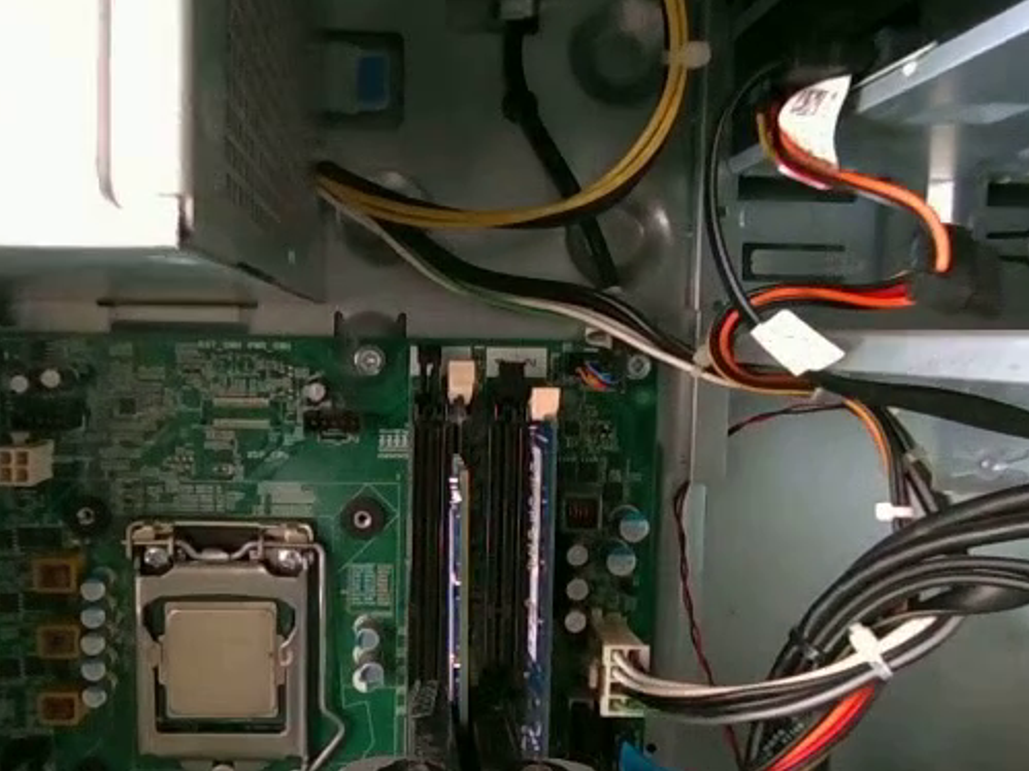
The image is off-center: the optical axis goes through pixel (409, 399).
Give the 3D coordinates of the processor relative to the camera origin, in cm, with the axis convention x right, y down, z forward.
(-5.0, 7.1, 21.9)
